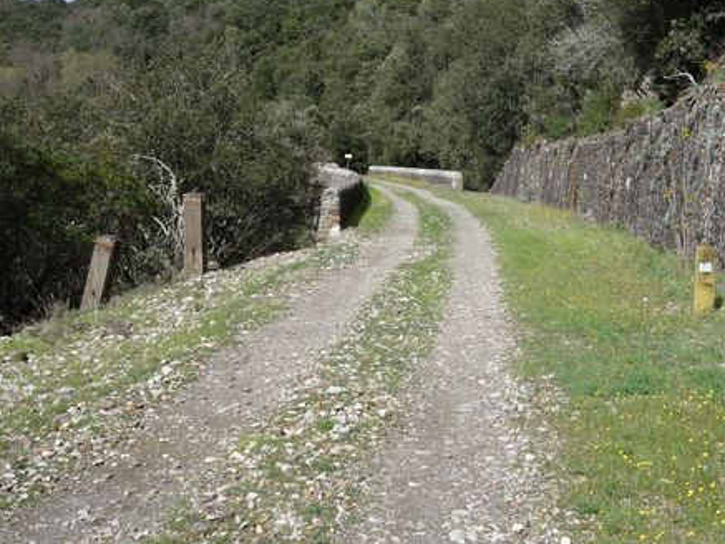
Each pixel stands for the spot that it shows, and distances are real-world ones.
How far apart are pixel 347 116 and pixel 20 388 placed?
213 feet

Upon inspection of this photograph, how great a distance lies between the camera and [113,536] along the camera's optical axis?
5.57m

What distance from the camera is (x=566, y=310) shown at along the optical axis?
10.8m

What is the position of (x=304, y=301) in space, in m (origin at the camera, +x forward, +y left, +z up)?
(12.39, 0.88, -0.45)

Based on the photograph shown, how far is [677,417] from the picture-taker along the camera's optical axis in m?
6.39

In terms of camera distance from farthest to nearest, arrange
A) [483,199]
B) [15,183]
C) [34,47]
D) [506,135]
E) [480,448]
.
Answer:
[34,47], [506,135], [483,199], [15,183], [480,448]

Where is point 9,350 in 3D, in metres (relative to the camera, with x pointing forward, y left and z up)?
(10.86, 4.60, -1.02)

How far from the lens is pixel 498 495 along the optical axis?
5554mm

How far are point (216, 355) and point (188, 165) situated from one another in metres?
12.5

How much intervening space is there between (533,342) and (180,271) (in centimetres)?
879

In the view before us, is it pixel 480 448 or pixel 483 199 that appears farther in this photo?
pixel 483 199

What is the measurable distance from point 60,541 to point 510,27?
162ft

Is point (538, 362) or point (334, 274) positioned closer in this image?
point (538, 362)

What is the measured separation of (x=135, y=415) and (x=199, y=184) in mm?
13957

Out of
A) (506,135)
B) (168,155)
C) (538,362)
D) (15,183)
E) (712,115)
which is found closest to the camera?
(538,362)

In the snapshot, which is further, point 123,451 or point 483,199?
point 483,199

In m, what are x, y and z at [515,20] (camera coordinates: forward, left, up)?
(49.92, -10.30, 17.00)

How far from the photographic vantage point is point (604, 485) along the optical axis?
17.5ft

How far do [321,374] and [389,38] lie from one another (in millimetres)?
74981

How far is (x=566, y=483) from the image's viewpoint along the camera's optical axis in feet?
18.1

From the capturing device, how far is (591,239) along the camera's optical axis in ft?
60.8

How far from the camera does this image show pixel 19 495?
6.38 metres

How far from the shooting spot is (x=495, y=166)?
51.6 m
